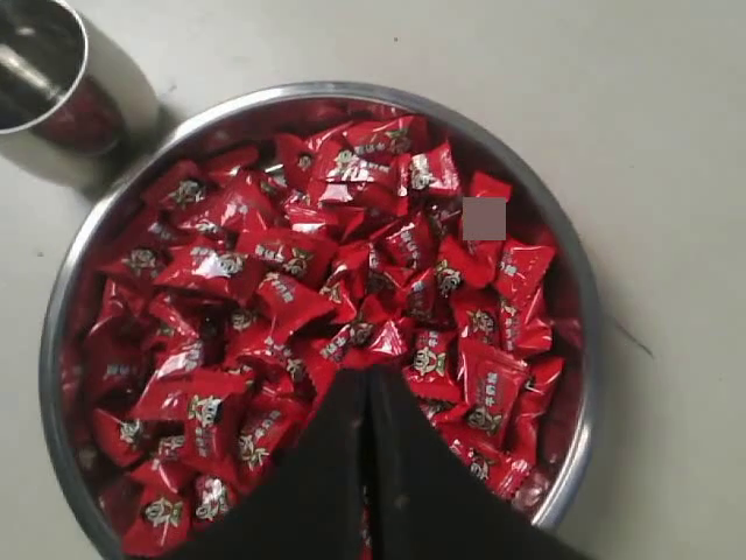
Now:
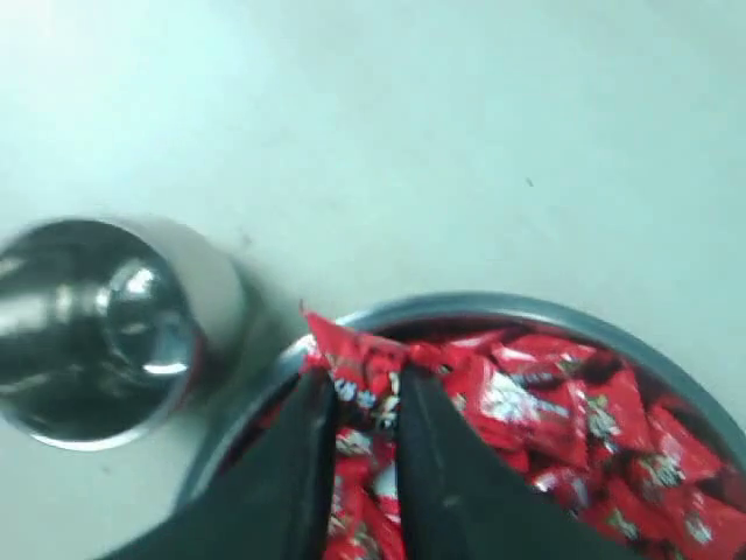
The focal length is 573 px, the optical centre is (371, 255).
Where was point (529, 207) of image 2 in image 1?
[393, 54]
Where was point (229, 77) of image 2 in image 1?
out of view
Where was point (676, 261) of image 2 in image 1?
[511, 89]
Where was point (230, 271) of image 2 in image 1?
[150, 89]
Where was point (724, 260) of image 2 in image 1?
[550, 86]
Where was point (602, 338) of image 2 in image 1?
[421, 108]
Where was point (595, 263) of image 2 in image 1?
[445, 93]
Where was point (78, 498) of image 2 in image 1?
[26, 285]
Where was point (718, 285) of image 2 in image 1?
[546, 105]
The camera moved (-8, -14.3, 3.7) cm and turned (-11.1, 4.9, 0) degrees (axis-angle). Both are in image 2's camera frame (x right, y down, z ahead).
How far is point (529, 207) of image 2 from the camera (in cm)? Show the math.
In image 1: (393, 54)
Lens distortion: small
Without the rotation = (393, 54) rotated by (11.1, -4.9, 0) degrees = (344, -82)
Parallax in y = -82 - 207 = -289 px
Pixels from centre = -82 - 255 = -337 px
Depth = (focal length * move down - pixels from centre * move ahead) / parallax = (573 * (-14.3) - (-337) * 3.7) / (-289) = (-8193.9 - (-1246.9)) / (-289) = -6947 / (-289) = 24.0 cm
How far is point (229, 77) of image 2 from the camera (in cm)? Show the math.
In image 1: out of view, so can't triangulate
Estimated depth: about 24.4 cm
